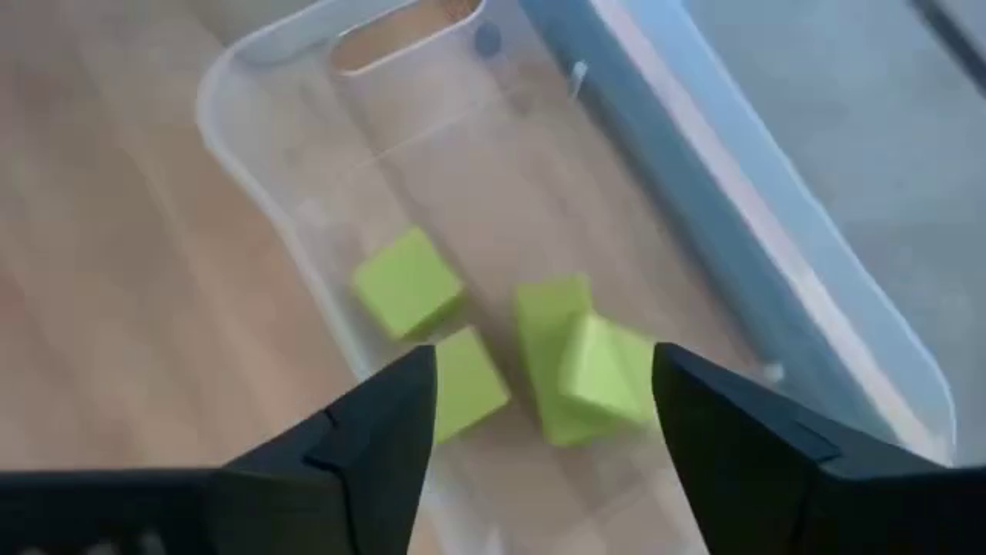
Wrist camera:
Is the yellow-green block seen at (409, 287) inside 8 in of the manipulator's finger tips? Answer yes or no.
Yes
